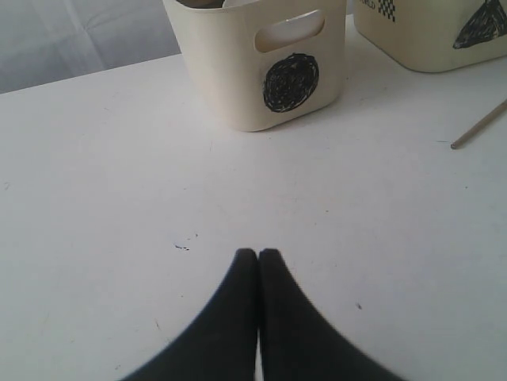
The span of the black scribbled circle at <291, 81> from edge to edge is 6.9 centimetres.
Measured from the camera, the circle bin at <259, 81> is 41.5 centimetres away.
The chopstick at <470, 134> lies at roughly 39.8 centimetres from the camera.
